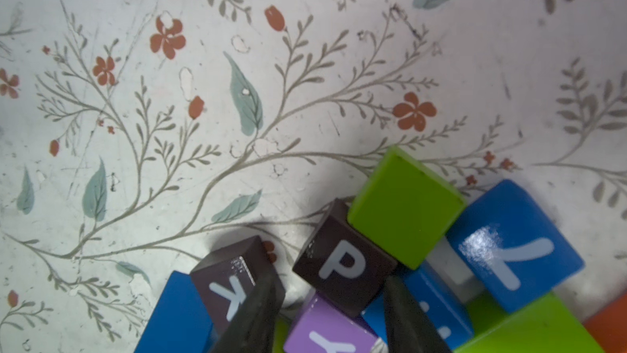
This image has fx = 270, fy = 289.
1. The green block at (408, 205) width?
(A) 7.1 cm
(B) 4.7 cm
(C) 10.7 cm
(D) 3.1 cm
(D) 3.1 cm
